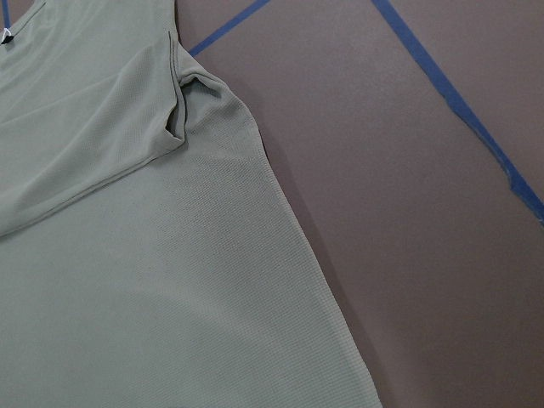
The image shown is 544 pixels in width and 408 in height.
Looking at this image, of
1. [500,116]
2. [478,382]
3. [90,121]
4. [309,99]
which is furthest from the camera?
[90,121]

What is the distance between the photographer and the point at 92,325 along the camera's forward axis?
0.344m

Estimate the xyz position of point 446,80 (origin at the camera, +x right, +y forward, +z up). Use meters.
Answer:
(0.121, 0.274, 0.085)

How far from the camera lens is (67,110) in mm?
433

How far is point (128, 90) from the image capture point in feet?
1.310

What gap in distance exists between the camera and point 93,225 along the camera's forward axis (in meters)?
0.375

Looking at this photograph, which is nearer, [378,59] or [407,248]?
[407,248]

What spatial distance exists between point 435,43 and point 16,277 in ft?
1.444

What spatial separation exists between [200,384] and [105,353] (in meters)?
0.097

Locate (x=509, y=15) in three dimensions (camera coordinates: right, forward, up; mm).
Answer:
(162, 268, 128)

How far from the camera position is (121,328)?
0.330 meters

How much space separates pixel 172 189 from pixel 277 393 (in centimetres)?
18.6

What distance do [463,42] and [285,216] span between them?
0.176m

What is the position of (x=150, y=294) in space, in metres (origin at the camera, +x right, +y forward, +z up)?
(-0.102, 0.327, -0.076)

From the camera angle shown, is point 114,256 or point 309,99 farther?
point 114,256

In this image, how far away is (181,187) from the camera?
34.3 centimetres

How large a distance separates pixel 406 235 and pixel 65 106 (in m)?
0.388

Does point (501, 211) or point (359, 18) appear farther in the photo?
point (359, 18)

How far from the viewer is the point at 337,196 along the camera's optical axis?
0.285 meters

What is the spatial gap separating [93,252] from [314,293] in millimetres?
219

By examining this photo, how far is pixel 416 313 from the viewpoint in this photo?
0.800 ft

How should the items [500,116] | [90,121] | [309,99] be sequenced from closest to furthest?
[500,116]
[309,99]
[90,121]

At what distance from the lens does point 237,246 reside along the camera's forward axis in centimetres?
30.5
